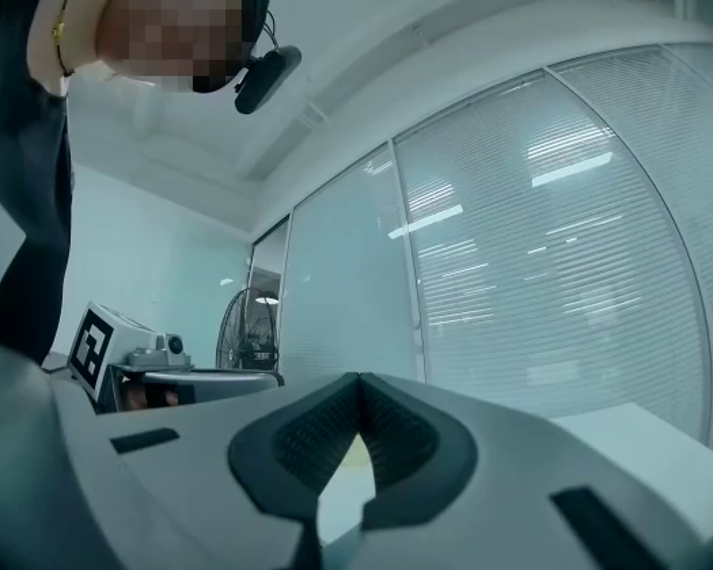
depth from camera for the point at [284, 152]
Round it. Spell it out.
Answer: one hundred ninety-four centimetres
Work out which of the point at [376, 239] and the point at [169, 200] is closer to the camera.
Answer: the point at [376, 239]
Kindly provide the distance between the point at [376, 239] and the point at [319, 211]. Round it. Spell it out.
Answer: fifty-seven centimetres
For this image, is the point at [443, 208] less than 30 centimetres away from the camera? Yes or no?
Answer: no
camera to the point at [319, 211] distance pls
Round it. Spell it out.
Answer: one hundred thirty-one centimetres
Need depth of the point at [421, 202] from the camera. Round it. Spell it out.
Answer: eighty-five centimetres
Any idea how far the point at [169, 200] is from the point at [284, 152]? Round it. Spell it out.
Answer: one hundred twenty-nine centimetres
What distance is the point at [484, 225] from the camera at? Round it. Spell it out.
Answer: sixty-six centimetres
